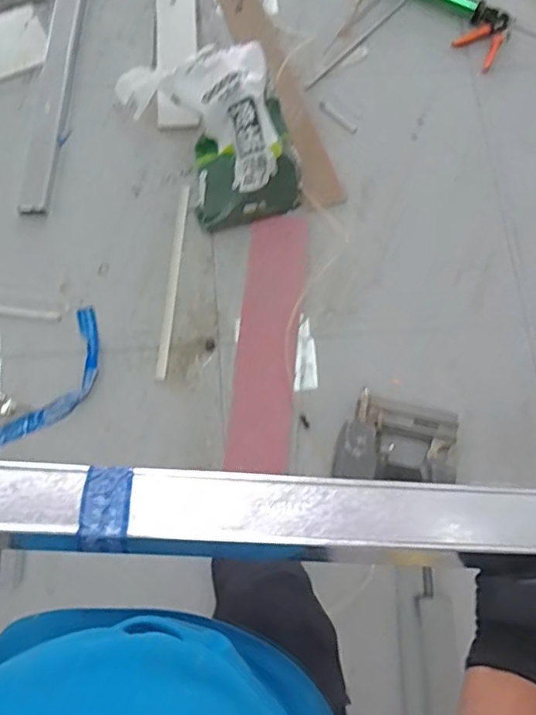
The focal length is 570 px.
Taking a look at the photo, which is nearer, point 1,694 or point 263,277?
point 1,694

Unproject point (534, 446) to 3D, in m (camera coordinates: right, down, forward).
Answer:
(0.612, 0.205, 1.341)

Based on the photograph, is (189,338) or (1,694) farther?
(189,338)

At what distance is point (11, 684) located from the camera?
310 millimetres

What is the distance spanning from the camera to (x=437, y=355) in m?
1.355

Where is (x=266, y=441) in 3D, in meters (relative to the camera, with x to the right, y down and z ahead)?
(-0.004, 0.192, 1.317)

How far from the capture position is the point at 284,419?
1328 millimetres

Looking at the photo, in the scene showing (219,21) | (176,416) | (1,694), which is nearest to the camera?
(1,694)

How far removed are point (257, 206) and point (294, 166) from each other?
0.449 ft

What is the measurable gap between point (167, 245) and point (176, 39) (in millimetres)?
565

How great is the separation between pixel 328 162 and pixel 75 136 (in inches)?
25.68

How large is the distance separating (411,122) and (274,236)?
46.2cm

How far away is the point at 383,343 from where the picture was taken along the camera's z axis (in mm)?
1370

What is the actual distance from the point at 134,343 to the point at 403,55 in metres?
1.022

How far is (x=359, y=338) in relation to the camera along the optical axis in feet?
4.520

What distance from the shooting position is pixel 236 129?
1.291m

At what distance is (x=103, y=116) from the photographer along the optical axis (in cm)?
142.3

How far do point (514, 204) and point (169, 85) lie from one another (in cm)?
86.5

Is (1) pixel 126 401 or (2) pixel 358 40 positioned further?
(2) pixel 358 40

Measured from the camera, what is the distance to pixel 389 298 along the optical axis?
4.537 feet

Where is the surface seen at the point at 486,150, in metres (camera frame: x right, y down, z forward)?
(0.537, -0.512, 1.405)

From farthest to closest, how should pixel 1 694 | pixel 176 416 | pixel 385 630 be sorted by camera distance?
pixel 176 416
pixel 385 630
pixel 1 694

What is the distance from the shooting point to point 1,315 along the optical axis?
133.9 cm
